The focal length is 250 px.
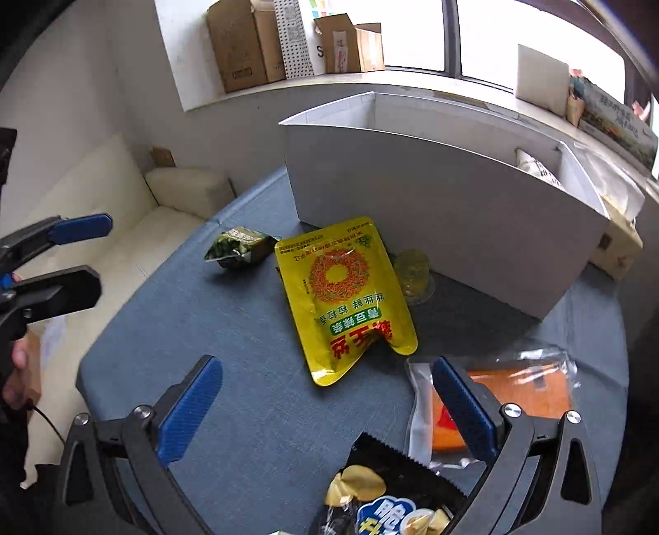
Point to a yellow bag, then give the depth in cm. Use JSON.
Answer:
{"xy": [350, 296], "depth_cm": 17.5}

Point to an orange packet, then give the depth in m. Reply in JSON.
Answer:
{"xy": [523, 395], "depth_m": 0.122}

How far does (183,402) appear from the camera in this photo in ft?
0.229

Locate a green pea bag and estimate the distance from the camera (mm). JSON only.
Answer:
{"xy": [239, 247], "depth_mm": 223}

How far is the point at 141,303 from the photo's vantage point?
23.8 centimetres

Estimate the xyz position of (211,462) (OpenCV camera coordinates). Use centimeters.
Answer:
(-8.0, 12.6, 13.4)

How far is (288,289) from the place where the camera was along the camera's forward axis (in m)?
0.196

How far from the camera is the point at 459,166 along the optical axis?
13.7 centimetres

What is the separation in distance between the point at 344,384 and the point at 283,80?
0.834 m

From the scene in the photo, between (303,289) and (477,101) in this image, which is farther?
(477,101)

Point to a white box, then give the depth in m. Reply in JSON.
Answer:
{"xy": [445, 214], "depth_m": 0.170}

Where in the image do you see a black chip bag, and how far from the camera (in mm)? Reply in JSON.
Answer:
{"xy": [396, 490], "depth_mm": 103}

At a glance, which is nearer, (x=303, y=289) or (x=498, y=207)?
(x=498, y=207)

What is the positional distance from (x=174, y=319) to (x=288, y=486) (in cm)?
18.3

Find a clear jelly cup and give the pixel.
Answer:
(414, 271)

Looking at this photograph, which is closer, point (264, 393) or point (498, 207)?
point (498, 207)

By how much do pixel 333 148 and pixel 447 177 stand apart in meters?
0.094

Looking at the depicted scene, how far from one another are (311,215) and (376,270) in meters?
0.121

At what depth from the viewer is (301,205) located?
0.874 ft

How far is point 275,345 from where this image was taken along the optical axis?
0.627ft

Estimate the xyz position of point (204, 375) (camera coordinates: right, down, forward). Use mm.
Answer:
(-48, 36, 88)

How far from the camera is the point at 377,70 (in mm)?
609

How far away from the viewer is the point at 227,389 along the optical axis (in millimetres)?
171
